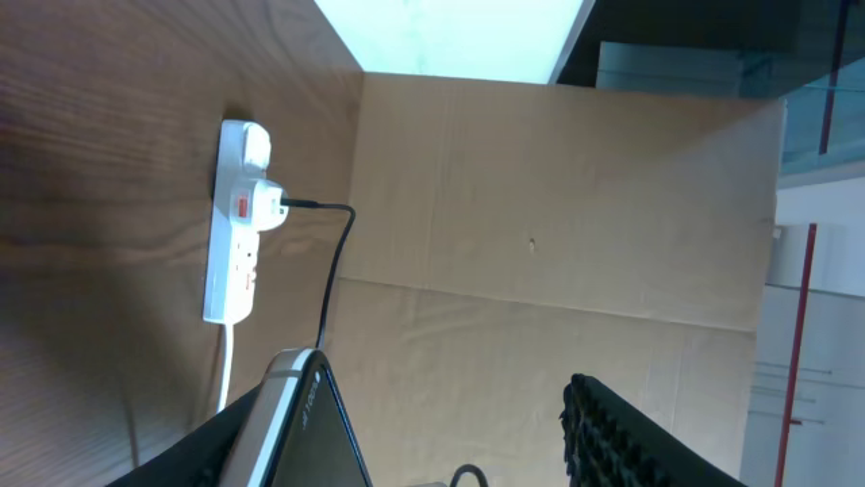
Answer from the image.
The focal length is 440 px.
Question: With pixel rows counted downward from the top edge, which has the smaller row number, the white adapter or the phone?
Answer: The white adapter.

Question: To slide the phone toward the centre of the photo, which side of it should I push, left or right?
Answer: Left.

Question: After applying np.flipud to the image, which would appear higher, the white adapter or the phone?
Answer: The phone.

